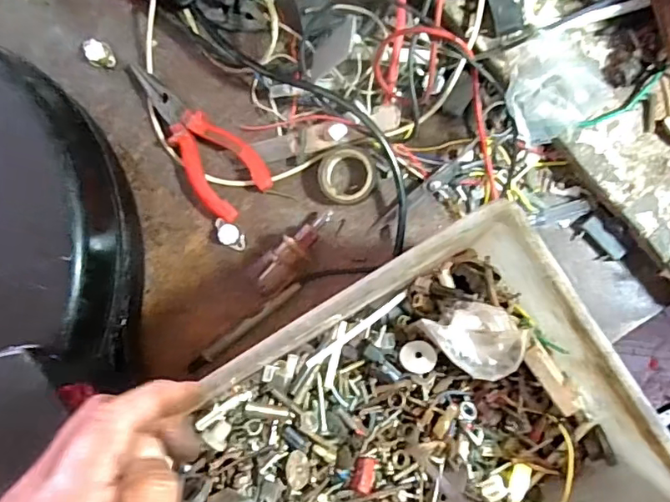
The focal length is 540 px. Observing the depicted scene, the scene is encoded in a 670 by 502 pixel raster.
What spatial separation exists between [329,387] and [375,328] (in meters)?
0.049

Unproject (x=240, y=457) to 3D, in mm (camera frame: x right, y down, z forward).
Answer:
(-58, 127, 334)

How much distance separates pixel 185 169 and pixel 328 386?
0.206 m

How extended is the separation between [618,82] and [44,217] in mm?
387

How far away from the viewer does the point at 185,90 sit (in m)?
0.447

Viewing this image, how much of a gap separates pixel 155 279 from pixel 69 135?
5.39 inches

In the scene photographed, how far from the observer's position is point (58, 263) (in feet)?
1.141

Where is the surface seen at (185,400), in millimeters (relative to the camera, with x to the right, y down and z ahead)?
(-69, 69, 253)

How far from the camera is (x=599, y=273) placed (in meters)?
0.395

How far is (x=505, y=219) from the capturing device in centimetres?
26.5

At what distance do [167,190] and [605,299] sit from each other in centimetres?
35.3

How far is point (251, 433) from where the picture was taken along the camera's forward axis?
0.336 meters

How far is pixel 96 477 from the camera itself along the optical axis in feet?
0.711

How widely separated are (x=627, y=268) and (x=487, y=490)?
0.617 ft

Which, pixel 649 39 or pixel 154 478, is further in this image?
pixel 649 39

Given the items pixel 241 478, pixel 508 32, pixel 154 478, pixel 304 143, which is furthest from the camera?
pixel 304 143

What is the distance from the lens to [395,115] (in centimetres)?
40.3

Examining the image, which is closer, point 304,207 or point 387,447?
point 387,447

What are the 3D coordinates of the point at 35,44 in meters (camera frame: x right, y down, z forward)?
(-0.253, -0.175, 0.466)

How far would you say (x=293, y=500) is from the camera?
0.336 metres

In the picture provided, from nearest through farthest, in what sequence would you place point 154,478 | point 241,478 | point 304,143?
point 154,478
point 241,478
point 304,143

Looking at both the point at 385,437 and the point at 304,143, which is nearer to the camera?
the point at 385,437

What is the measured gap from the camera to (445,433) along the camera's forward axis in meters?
0.337
